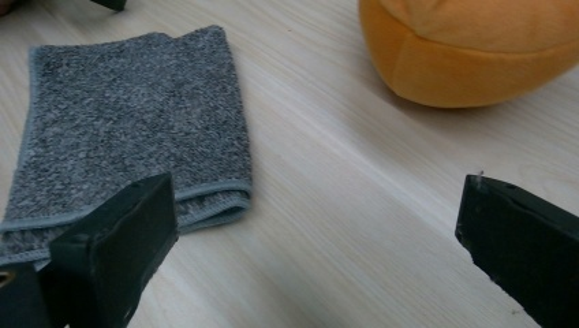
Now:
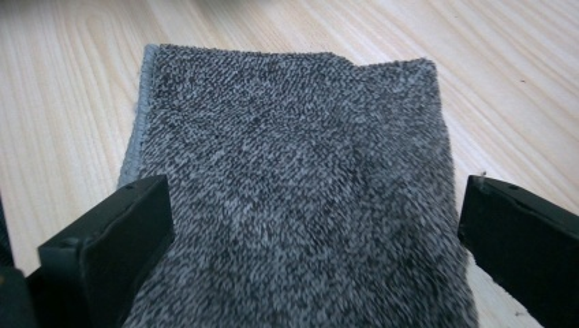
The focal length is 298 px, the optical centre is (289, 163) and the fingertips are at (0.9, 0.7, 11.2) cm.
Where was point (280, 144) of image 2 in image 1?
[132, 90]
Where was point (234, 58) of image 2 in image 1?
[95, 47]
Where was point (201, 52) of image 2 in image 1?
[71, 47]
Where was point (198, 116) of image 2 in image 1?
[75, 85]
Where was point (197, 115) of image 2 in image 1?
[74, 84]
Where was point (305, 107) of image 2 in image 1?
[145, 67]
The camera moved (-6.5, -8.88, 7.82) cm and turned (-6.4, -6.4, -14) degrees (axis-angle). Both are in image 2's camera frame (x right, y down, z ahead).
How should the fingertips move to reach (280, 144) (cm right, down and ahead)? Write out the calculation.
Match in image 1: (132, 90)
Lens distortion: small
Corrected for the turn = (132, 90) rotated by (6.4, 6.4, 14) degrees = (192, 26)
Disparity in y = 26 − 144 = -118 px
Pixels from centre = 26 − 163 = -137 px
Depth = (focal length × move down − pixels from centre × move ahead) ÷ disparity = (298 × (-8.88) − (-137) × 7.82) ÷ (-118) = (-2646.24 − (-1071.34)) ÷ (-118) = -1574.9 ÷ (-118) = 13.3 cm
Right of the camera = (x − centre x) × depth ÷ focal length = (280 − 289) × 13.3 ÷ 298 = -0.4 cm
Down from the camera = (y − centre y) × depth ÷ focal length = (144 − 163) × 13.3 ÷ 298 = -0.8 cm
Offset = (right, down, depth) − fingertips = (-0.4, -0.8, 13.3) − (0.9, 0.7, 11.2) = (-1.3, -1.5, 2.1) cm
Would closing now pinch that exact spot? no
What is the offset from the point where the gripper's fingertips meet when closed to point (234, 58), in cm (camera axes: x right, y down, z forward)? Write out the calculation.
Match in image 1: (95, 47)
Lens distortion: small
Corrected for the turn = (95, 47) rotated by (6.4, 6.4, 14) degrees = (166, -25)
Disparity in y = -25 − 58 = -83 px
Pixels from centre = -25 − 163 = -188 px
Depth = (focal length × move down − pixels from centre × move ahead) ÷ disparity = (298 × (-8.88) − (-188) × 7.82) ÷ (-83) = (-2646.24 − (-1470.16)) ÷ (-83) = -1176.08 ÷ (-83) = 14.2 cm
Right of the camera = (x − centre x) × depth ÷ focal length = (234 − 289) × 14.2 ÷ 298 = -2.6 cm
Down from the camera = (y − centre y) × depth ÷ focal length = (58 − 163) × 14.2 ÷ 298 = -5.0 cm
Offset = (right, down, depth) − fingertips = (-2.6, -5.0, 14.2) − (0.9, 0.7, 11.2) = (-3.5, -5.7, 3.0) cm
Would closing now pinch that exact spot? no
